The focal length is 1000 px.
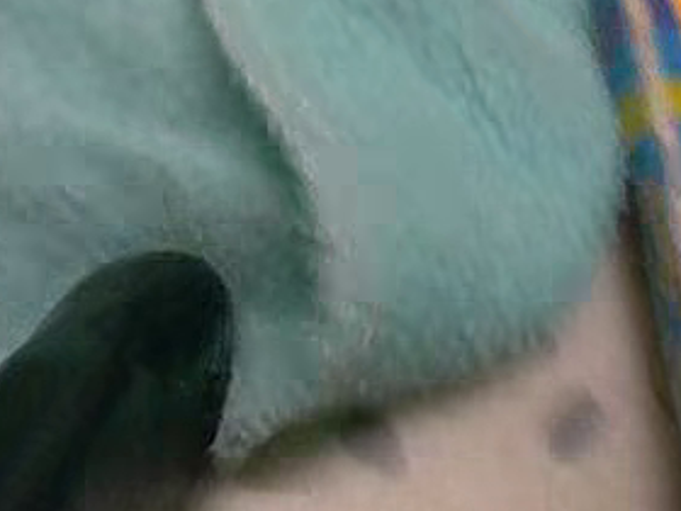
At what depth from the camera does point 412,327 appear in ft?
0.296

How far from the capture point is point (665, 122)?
0.344ft

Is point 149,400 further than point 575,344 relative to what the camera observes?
No

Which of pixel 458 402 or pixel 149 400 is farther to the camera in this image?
pixel 458 402

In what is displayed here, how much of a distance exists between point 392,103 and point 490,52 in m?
0.014

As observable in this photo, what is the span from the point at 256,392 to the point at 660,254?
0.044 metres

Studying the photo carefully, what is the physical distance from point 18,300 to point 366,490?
0.036 meters

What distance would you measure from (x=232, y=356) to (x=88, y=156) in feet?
0.074

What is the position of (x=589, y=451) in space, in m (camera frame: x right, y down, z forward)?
(0.025, 0.020, 0.097)

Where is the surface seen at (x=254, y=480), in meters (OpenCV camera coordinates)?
(-0.008, 0.021, 0.093)

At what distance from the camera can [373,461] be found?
3.73 inches

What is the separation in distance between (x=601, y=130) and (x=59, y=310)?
0.190 feet

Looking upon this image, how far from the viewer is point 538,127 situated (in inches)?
4.01

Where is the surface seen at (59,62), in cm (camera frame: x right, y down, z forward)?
(-2.6, -1.8, 9.7)

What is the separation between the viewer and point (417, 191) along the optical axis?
9.3cm

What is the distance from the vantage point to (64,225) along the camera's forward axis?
0.096 m

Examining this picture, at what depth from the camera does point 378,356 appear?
0.295 ft

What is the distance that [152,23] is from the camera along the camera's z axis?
9.7 centimetres

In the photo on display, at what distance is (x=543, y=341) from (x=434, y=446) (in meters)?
0.016

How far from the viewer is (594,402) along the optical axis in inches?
3.92
